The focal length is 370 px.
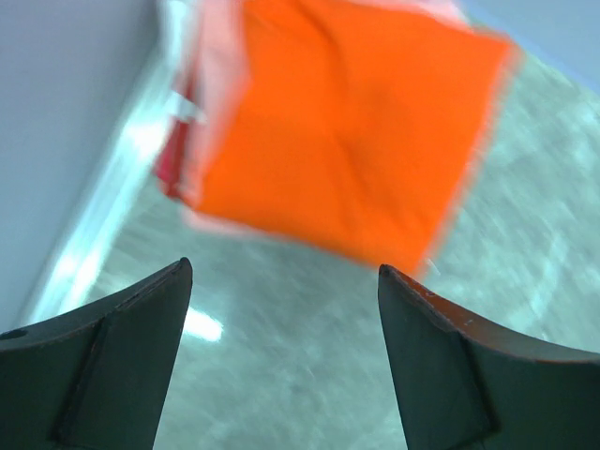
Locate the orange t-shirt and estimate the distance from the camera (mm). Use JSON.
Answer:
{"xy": [347, 131], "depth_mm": 300}

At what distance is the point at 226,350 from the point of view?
0.385 m

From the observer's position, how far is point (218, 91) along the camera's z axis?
291mm

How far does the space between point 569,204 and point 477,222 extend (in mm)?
123

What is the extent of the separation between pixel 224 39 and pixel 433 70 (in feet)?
0.557

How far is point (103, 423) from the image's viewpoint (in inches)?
3.31

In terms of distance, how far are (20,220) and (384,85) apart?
302mm

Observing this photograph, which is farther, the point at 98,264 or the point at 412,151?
the point at 98,264

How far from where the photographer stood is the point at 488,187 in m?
0.422

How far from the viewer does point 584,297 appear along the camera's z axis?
0.446m

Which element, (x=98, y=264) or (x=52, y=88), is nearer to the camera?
(x=52, y=88)

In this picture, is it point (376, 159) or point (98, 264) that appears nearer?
point (376, 159)

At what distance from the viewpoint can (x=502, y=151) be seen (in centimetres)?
42.2

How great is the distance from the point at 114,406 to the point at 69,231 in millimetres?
315

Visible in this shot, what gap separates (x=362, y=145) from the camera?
0.303 meters

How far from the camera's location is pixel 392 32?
0.944ft

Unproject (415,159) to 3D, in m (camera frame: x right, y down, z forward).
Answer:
(0.099, -0.057, 0.310)

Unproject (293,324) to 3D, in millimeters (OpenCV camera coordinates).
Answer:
(-5, 105, 394)
